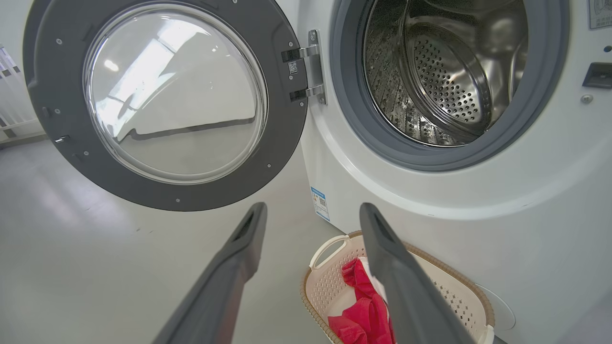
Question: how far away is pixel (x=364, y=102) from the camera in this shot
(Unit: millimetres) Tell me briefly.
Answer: The range from the camera to pixel (x=364, y=102) is 479 millimetres.

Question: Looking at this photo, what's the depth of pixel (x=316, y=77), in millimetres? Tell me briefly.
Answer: From where the picture was taken, pixel (x=316, y=77) is about 476 millimetres away.

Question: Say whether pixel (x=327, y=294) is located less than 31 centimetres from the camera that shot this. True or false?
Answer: false

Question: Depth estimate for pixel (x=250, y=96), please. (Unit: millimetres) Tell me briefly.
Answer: In camera coordinates, pixel (x=250, y=96) has a depth of 421 millimetres.

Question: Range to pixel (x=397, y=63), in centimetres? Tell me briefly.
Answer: Pixel (x=397, y=63) is at a depth of 58.0 centimetres.

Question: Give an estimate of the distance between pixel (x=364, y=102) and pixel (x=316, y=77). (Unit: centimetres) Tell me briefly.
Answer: Pixel (x=364, y=102) and pixel (x=316, y=77) sit about 10.9 centimetres from each other.

